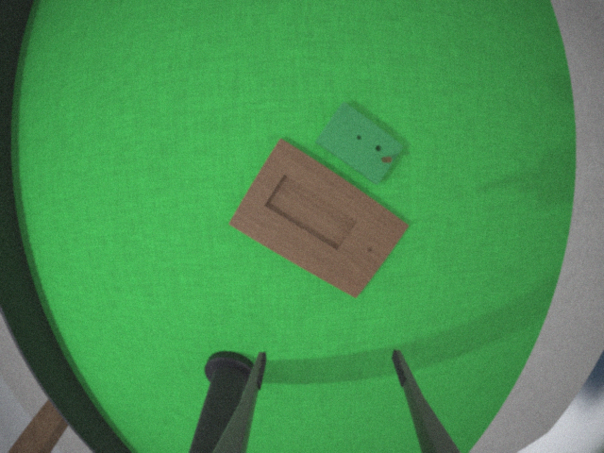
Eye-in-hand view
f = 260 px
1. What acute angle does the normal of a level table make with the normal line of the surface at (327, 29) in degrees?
Roughly 0 deg
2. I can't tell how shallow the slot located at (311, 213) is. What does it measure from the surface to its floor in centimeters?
Roughly 0.7 cm
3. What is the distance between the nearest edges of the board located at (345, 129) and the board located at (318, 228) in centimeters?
Roughly 1.8 cm
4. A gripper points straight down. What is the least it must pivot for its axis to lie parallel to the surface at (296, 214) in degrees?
Roughly 90 deg
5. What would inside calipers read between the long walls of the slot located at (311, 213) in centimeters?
Roughly 4.6 cm
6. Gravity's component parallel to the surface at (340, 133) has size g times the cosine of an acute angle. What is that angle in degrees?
Roughly 90 deg
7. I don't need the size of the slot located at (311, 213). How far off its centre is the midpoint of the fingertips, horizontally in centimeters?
Roughly 3.2 cm
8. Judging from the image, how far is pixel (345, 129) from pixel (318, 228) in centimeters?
Roughly 13.0 cm
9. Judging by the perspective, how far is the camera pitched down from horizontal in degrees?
Roughly 76 deg
